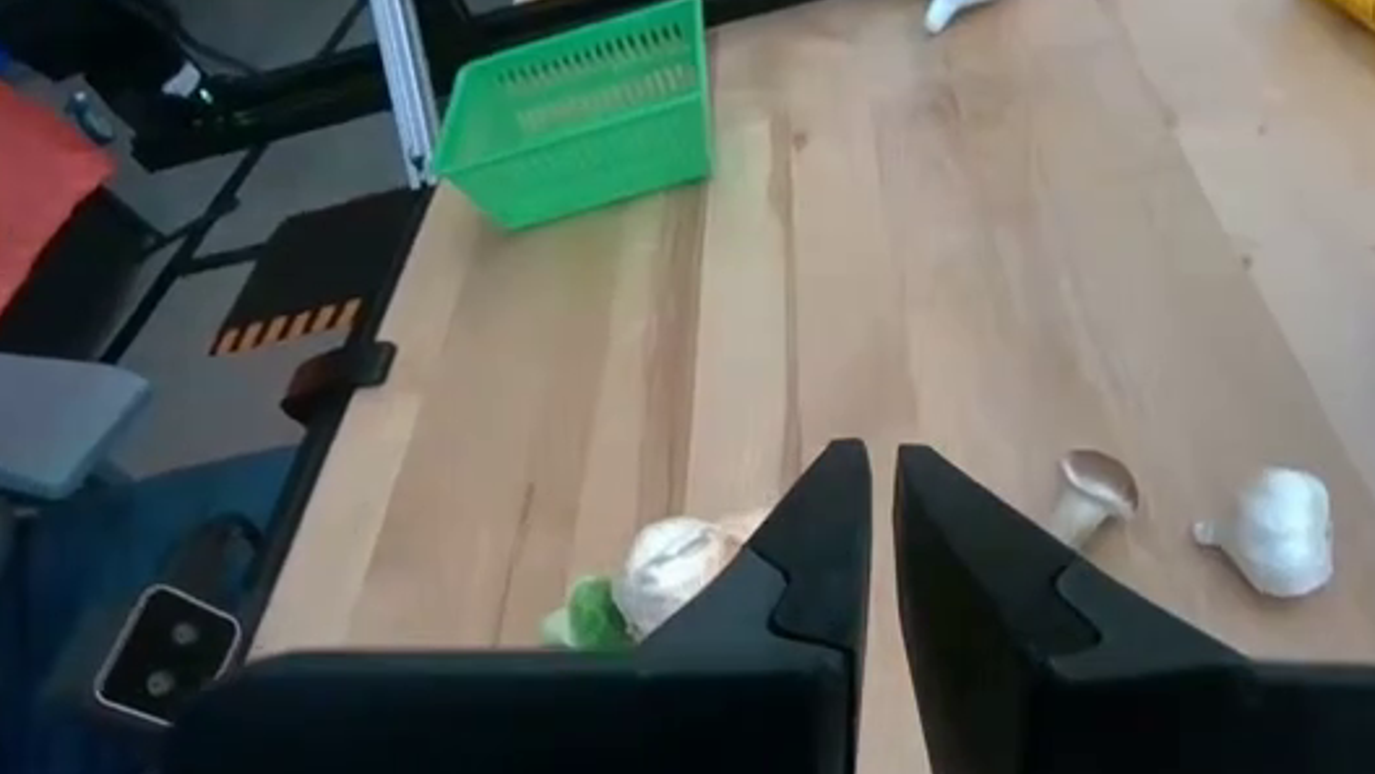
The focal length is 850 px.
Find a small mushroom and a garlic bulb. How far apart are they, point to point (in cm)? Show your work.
Small mushroom: at (1097, 480), depth ≈ 27.4 cm
Garlic bulb: at (1277, 532), depth ≈ 24.1 cm
Offset in the image plane ≈ 4.2 cm
Depth offset = 27.4 - 24.1 = 3.3 cm
Straight-line distance = sqrt(offset in the image plane^2 + depth offset^2) = sqrt(4.2^2 + 3.3^2) = 5.3 cm
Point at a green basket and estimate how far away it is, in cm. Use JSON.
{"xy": [535, 160], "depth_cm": 43.7}
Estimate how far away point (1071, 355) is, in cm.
33.2
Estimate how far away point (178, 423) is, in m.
1.741
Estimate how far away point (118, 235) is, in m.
2.177
